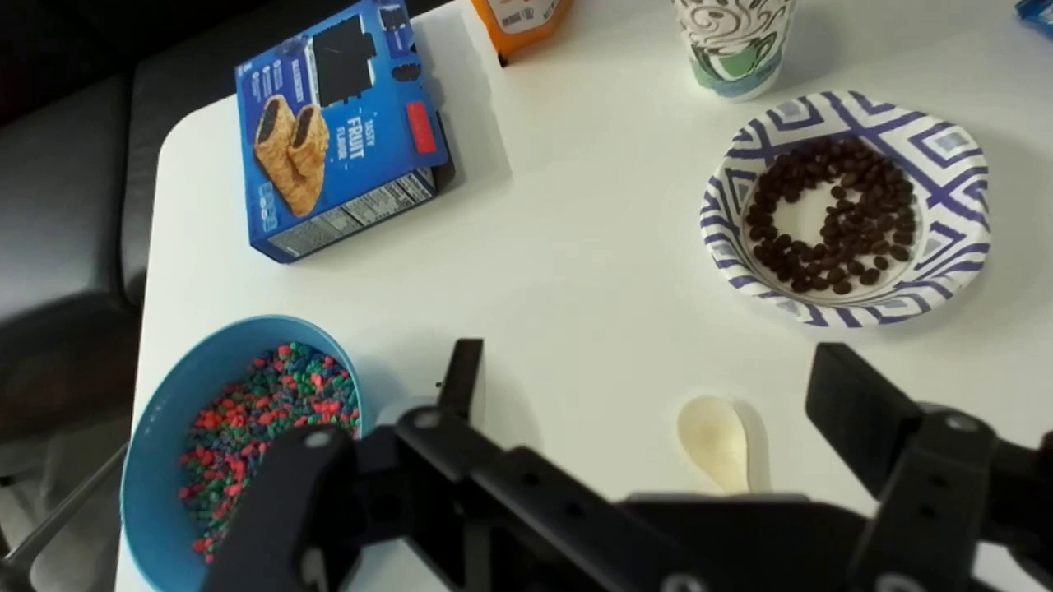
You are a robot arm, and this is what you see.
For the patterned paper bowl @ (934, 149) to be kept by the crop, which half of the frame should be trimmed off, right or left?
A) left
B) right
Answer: A
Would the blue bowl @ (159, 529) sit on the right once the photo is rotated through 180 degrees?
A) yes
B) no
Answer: A
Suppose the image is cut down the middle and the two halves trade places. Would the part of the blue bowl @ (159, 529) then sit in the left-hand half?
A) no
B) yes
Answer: A
